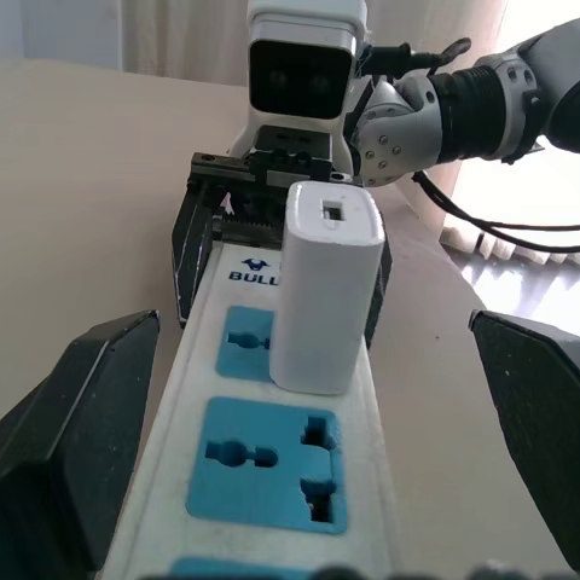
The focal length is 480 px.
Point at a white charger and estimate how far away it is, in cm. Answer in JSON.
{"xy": [335, 232], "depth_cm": 10.5}
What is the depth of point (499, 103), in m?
0.292
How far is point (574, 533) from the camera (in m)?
0.070
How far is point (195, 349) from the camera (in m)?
0.134
